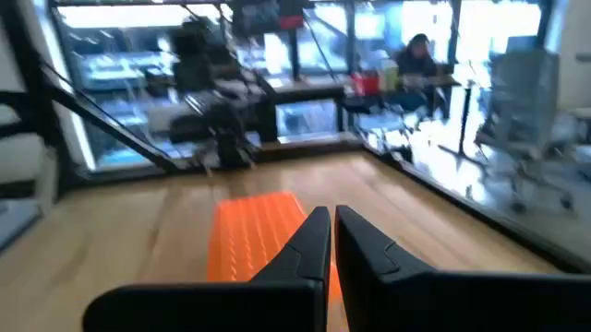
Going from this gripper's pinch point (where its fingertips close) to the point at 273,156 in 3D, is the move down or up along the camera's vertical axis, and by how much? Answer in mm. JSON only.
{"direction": "up", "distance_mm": 46}

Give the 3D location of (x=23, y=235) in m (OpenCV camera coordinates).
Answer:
(-0.457, 0.115, 0.493)

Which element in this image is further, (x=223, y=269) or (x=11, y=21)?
(x=11, y=21)

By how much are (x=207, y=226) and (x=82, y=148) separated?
1.458ft

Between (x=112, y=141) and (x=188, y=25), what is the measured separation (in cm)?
35.5

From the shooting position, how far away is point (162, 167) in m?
0.72

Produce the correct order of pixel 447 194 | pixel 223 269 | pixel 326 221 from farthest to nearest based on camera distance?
pixel 447 194 > pixel 223 269 > pixel 326 221

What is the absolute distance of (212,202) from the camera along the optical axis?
578 mm

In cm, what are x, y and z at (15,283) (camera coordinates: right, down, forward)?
(-36.7, 15.1, 38.5)

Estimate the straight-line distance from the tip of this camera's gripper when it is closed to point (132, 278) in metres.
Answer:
0.38

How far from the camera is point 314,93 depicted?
3.804ft

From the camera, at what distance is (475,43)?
11.262ft

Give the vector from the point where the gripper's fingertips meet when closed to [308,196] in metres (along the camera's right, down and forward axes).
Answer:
(0.009, 0.040, 0.469)

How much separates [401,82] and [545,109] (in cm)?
103.9

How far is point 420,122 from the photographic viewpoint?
9.922ft

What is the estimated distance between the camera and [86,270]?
40.2 cm

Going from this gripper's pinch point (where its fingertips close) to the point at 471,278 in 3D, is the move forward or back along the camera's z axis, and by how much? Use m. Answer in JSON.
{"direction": "back", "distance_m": 0.073}

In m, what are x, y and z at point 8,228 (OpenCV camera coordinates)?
(-0.490, 0.104, 0.502)

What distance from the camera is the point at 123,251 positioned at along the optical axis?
0.44 m

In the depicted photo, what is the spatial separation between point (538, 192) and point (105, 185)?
2.74m

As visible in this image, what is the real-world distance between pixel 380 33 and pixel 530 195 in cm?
217.0

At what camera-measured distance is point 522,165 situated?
2423 mm

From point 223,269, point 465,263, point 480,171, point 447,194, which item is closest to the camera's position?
point 223,269

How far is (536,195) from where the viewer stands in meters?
2.21

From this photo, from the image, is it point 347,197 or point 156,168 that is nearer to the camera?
point 347,197

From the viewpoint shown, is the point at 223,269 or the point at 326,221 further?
the point at 223,269

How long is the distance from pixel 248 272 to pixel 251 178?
15.77 inches
